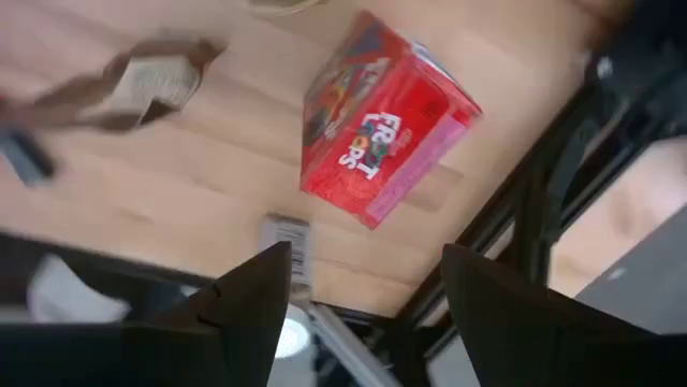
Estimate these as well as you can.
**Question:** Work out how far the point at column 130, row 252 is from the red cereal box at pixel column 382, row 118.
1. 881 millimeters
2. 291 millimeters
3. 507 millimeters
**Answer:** 2.

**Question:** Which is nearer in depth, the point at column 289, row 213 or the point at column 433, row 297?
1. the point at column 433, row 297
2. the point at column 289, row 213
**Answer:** 2.

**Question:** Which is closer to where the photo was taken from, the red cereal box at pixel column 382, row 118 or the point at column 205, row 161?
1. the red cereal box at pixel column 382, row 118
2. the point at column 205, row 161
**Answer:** 1.

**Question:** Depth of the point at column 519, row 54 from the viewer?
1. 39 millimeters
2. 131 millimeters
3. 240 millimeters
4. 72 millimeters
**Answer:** 3.

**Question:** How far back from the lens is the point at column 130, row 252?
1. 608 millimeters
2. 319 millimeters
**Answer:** 2.

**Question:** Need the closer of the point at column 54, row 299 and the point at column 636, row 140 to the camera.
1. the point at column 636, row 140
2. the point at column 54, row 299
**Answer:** 1.

